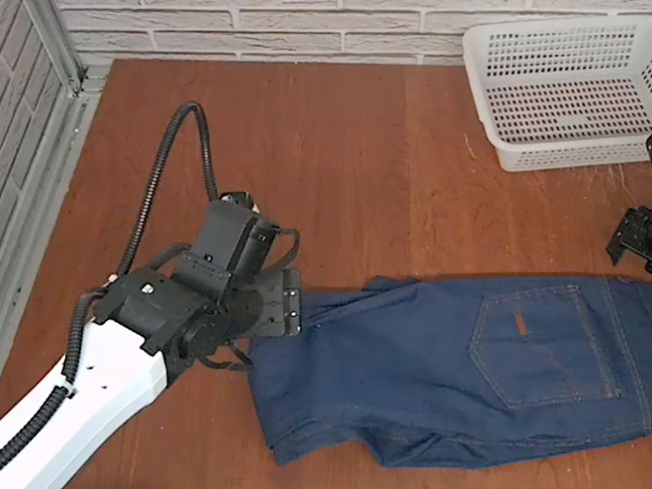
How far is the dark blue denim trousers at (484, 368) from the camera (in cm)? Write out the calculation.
Edge pixels: (482, 277), (487, 460)
Actual size: about 21.5 cm
Apparent size = sqrt((487 - 482)^2 + (460 - 277)^2) = 183 px
Focal length: about 720 px
Distance = focal length * actual size / apparent size = 720 * 21.5 / 183 = 84.6 cm
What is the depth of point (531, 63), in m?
1.224
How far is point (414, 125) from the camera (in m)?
1.184
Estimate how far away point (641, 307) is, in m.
0.930
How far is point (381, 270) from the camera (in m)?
1.001
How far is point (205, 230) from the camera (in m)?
0.610
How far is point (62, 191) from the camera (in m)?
1.088
